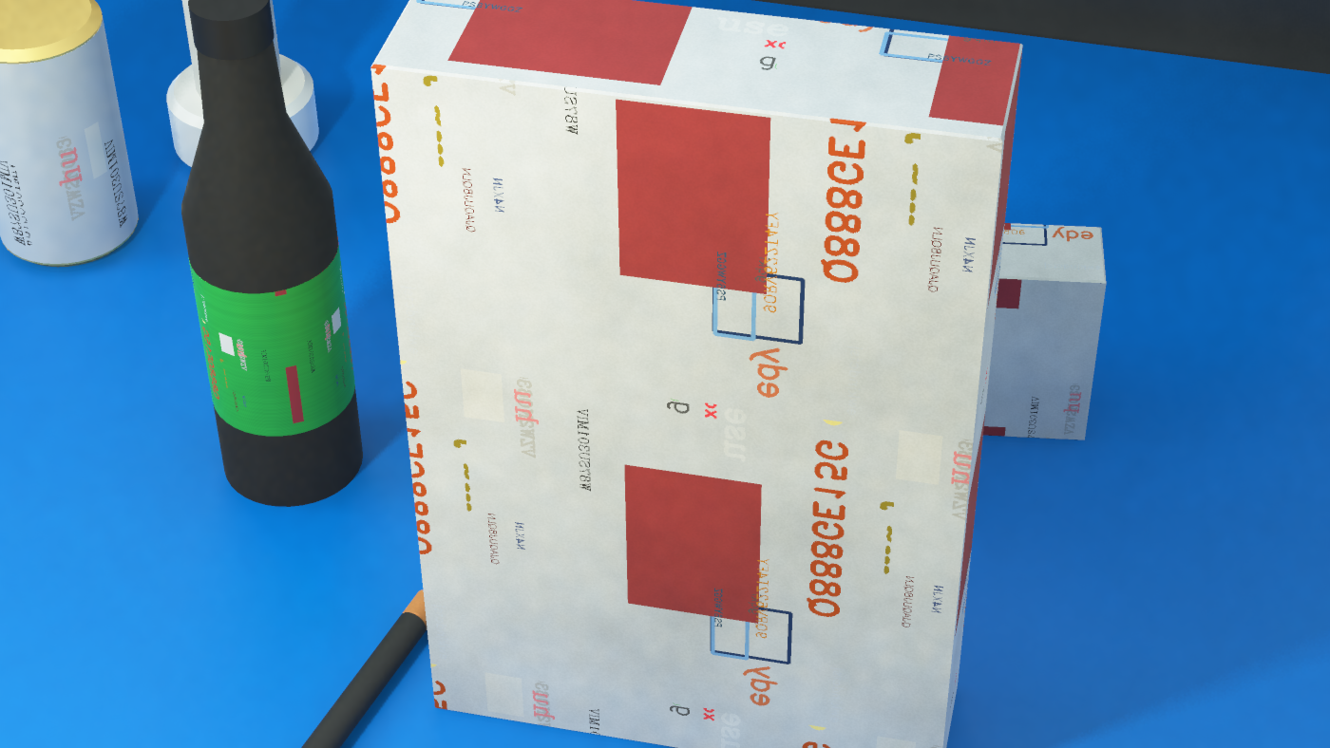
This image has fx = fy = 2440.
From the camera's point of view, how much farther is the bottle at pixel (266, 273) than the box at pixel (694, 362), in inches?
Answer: Around 5.9 in deeper.
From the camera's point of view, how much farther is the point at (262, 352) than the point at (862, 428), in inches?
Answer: Around 6.8 in deeper.
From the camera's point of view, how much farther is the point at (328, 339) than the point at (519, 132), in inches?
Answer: Around 9.1 in deeper.
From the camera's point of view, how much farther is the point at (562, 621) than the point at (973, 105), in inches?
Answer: Around 6.4 in deeper.
